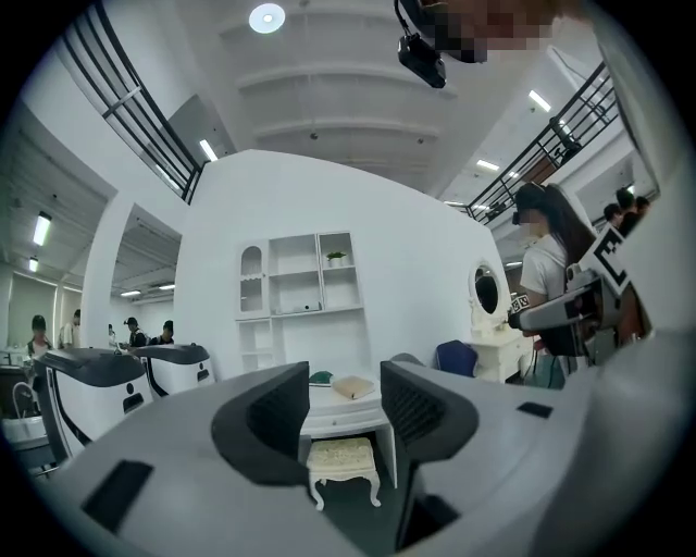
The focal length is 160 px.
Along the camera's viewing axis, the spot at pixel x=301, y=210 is 164 centimetres out.
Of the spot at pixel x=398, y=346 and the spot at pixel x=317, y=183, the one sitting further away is the spot at pixel x=317, y=183.
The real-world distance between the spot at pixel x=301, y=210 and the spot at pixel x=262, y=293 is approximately 98 centimetres.
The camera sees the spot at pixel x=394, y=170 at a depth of 495 centimetres.
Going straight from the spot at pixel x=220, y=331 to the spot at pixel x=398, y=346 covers 167 centimetres.
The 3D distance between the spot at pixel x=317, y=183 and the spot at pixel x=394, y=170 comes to 460 centimetres.
